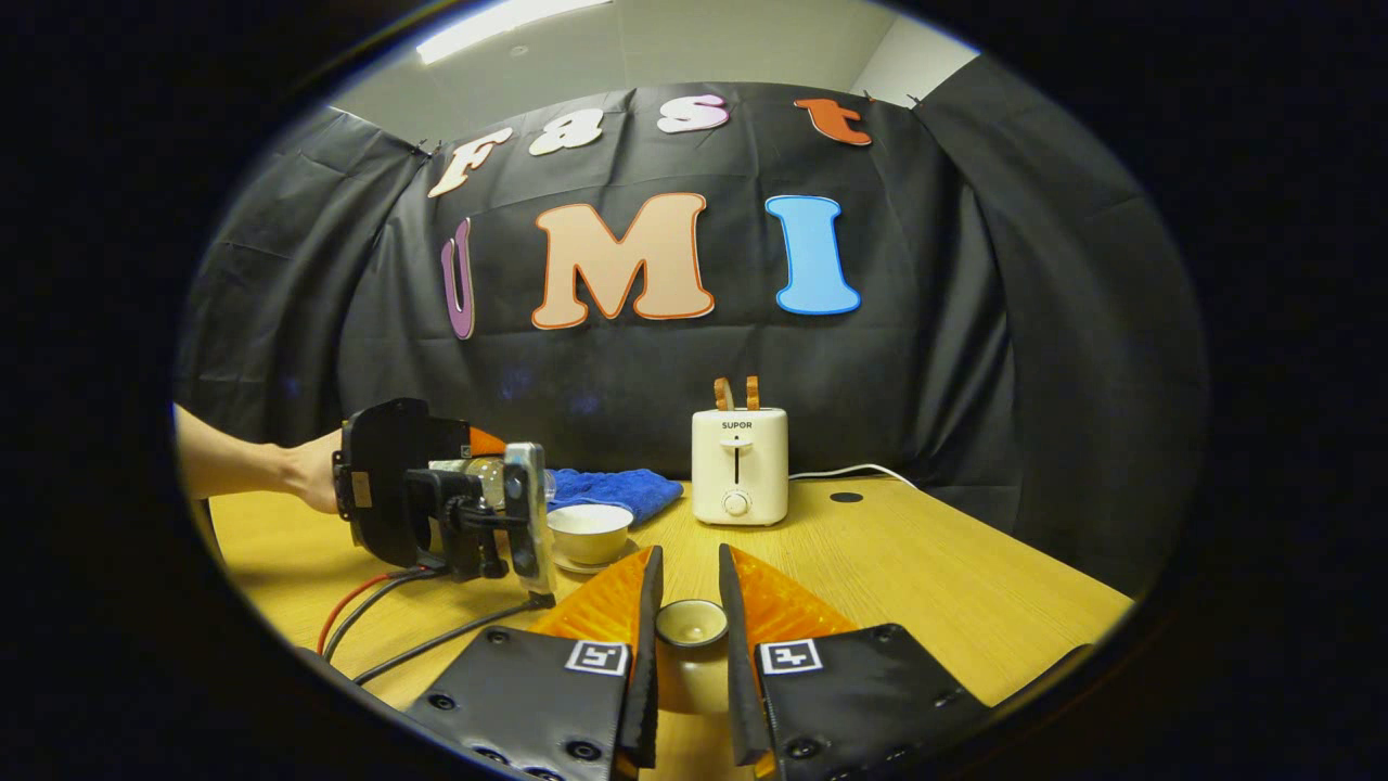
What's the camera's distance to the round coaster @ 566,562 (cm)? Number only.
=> 29
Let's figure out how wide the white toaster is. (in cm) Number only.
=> 13
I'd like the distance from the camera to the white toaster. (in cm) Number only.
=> 42
